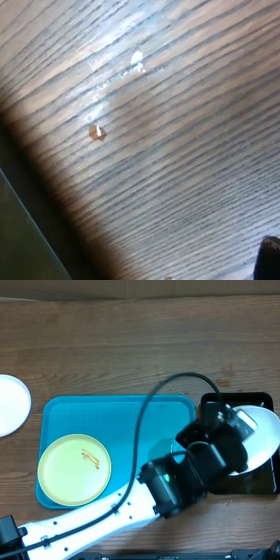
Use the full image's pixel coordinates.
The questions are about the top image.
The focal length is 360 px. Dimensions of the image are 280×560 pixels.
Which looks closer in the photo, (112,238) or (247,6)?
(247,6)

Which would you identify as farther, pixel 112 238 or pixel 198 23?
pixel 112 238

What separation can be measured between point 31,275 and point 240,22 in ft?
0.697

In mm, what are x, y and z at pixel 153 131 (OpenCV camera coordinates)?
(7, -5, 219)

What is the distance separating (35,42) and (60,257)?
0.436ft

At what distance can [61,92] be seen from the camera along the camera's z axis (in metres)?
0.219

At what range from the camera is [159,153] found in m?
0.222

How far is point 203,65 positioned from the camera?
20.6 cm

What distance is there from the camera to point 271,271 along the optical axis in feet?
0.314

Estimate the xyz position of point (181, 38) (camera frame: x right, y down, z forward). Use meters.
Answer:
(0.022, -0.057, 0.204)

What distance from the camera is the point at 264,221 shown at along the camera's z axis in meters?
0.224

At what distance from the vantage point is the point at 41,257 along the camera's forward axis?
0.247 m

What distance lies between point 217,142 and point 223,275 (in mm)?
84

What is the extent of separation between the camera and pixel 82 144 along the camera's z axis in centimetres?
22.6

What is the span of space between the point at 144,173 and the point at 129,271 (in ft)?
0.227

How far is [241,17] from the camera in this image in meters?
0.198

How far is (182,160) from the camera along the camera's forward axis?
0.221 m

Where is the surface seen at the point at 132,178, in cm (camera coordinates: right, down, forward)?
(-0.5, 2.4, 22.7)

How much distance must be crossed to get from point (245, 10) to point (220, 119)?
59mm

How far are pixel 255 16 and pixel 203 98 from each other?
0.164 feet
